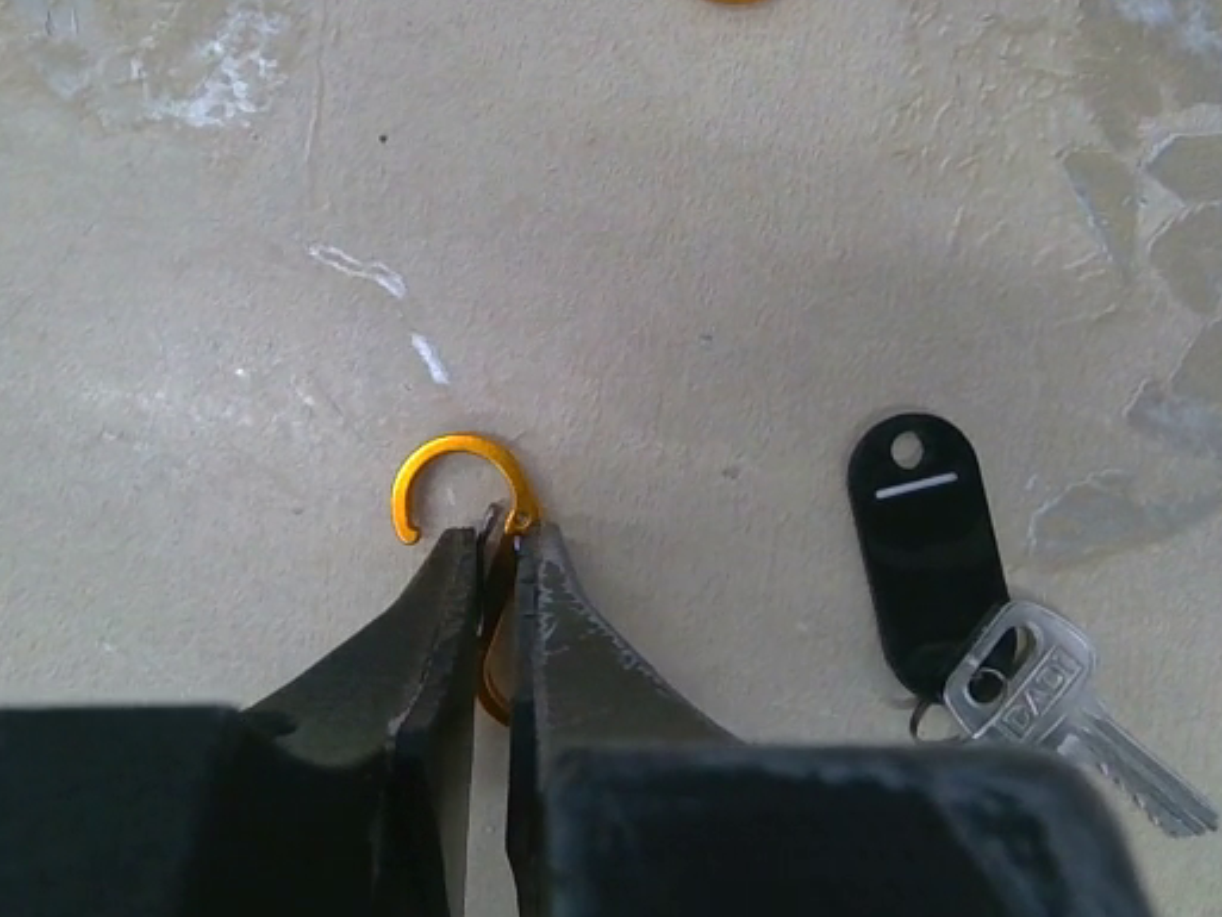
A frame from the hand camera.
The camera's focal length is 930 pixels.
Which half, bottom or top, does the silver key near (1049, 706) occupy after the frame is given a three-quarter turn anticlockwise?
Bottom
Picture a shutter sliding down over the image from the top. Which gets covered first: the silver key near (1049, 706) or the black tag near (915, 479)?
The black tag
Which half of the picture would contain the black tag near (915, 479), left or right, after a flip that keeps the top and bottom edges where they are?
Left
